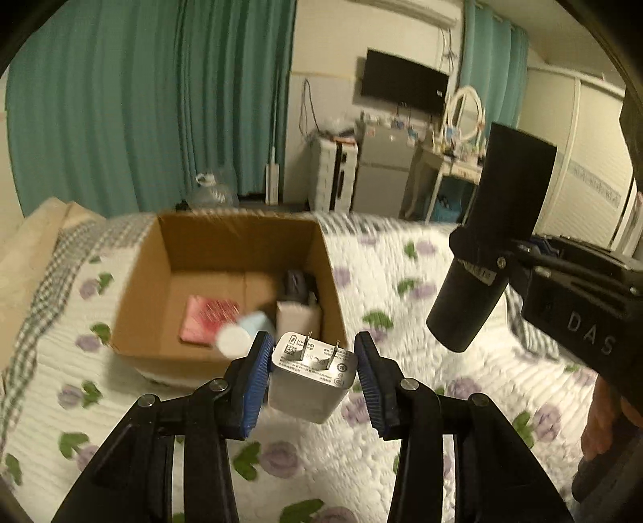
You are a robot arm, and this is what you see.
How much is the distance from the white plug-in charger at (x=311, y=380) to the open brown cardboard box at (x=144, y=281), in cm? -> 23.6 cm
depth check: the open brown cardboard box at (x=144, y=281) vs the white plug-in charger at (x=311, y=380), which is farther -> the open brown cardboard box
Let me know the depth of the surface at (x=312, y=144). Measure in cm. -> 168.4 cm
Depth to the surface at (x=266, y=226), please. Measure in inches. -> 12.4 in
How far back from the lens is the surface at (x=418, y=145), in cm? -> 174.4 cm
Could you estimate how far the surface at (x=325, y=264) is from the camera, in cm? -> 28.4 cm
